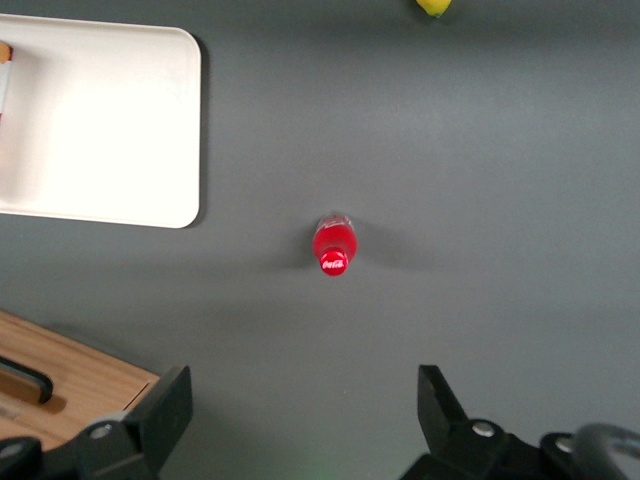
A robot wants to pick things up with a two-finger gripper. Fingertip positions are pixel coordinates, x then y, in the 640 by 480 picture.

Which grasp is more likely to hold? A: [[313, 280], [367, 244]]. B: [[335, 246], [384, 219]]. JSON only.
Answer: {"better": "A", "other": "finger_hits_object"}

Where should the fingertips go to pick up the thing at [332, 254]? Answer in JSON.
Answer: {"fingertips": [[305, 272], [359, 231]]}

